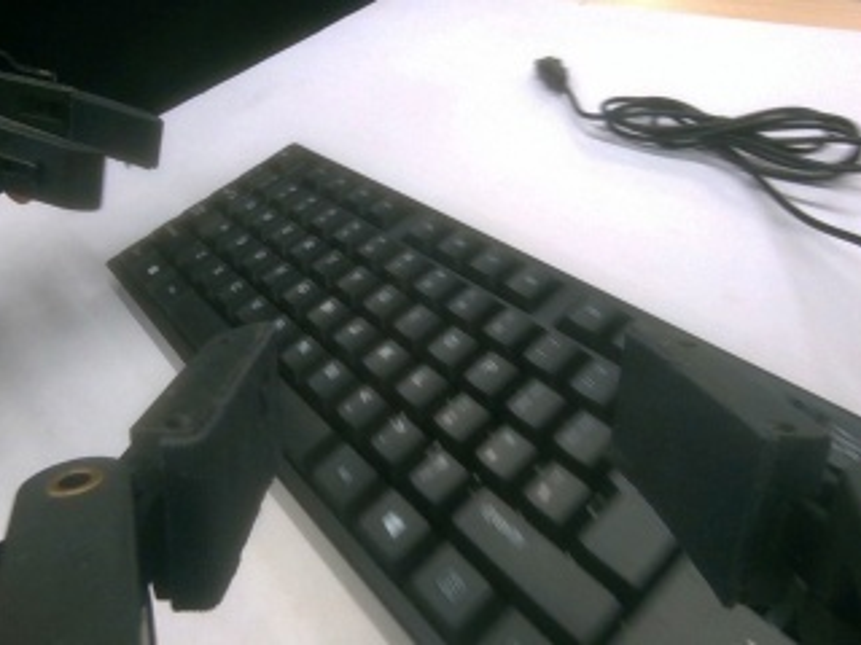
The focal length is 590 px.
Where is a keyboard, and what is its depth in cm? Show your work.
Position in the image: (453, 345)
Edge pixels: (337, 544), (631, 305)
Size in the image = √((631 − 337)² + (544 − 305)²) = 379 px
True size ≈ 12.7 cm
Depth = focal length × true size / size in the image = 590 × 12.7 / 379 = 19.8 cm
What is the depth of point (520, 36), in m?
0.437
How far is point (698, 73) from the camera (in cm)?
34.6
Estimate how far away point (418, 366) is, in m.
0.207
